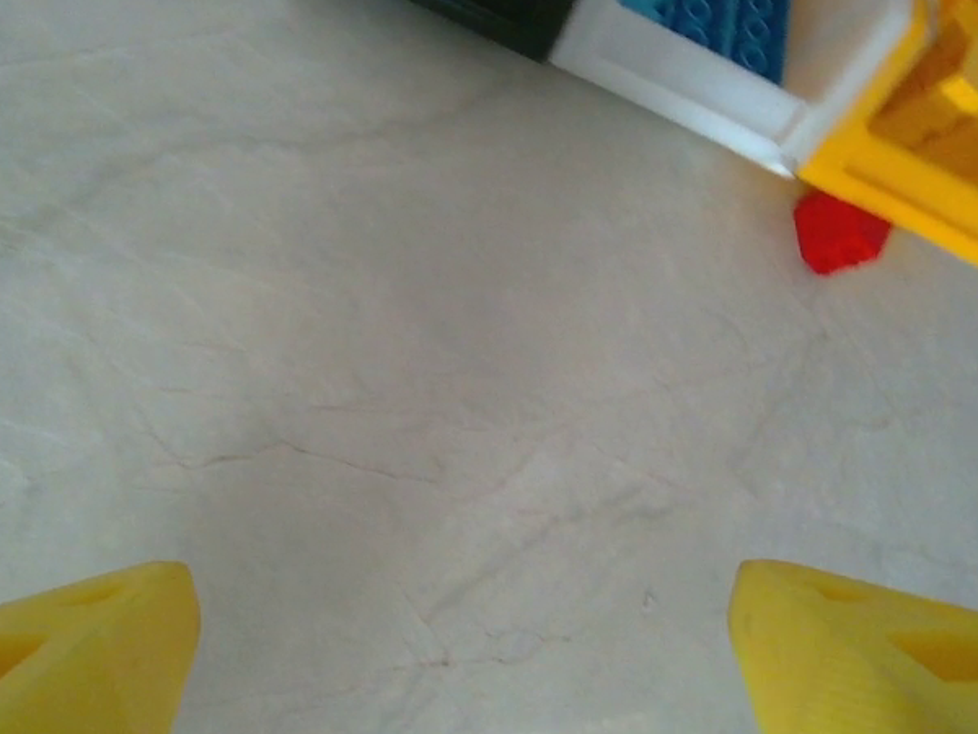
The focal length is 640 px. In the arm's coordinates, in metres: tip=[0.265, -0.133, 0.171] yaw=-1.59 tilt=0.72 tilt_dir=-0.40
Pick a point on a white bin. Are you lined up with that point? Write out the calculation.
White bin: at (680, 82)
Where the gripper would land, going straight down: (331, 530)
Gap right in the picture ≈ 0.125 m
Gap up in the picture ≈ 0.173 m
Picture right, in the arm's axes = (cos(yaw), sin(yaw)) = (cos(-1.59), sin(-1.59)) = (-0.019, -1.000)
Picture up, in the arm's axes = (-sin(yaw), cos(yaw)) = (1.000, -0.019)
Move = gap right × picture right + gap up × picture up = 0.125 × (-0.019, -1.000) + 0.173 × (1.000, -0.019) = (0.171, -0.128) m
New position = tip + move = (0.265, -0.133) + (0.171, -0.128) = (0.436, -0.261) m
Length of the move = √(0.171² + (-0.128)²) = 0.214 m
Lined up (within 0.02 m)? 0.214 ≥ 0.02, so no
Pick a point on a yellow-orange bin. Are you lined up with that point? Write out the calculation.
Yellow-orange bin: at (925, 123)
Where the gripper would land, going straight down: (331, 530)
Gap right in the picture ≈ 0.287 m
Gap up in the picture ≈ 0.196 m
Picture right, in the arm's axes = (cos(yaw), sin(yaw)) = (cos(-1.59), sin(-1.59)) = (-0.019, -1.000)
Picture up, in the arm's axes = (-sin(yaw), cos(yaw)) = (1.000, -0.019)
Move = gap right × picture right + gap up × picture up = 0.287 × (-0.019, -1.000) + 0.196 × (1.000, -0.019) = (0.191, -0.291) m
New position = tip + move = (0.265, -0.133) + (0.191, -0.291) = (0.456, -0.424) m
Length of the move = √(0.191² + (-0.291)²) = 0.348 m
Lined up (within 0.02 m)? 0.348 ≥ 0.02, so no
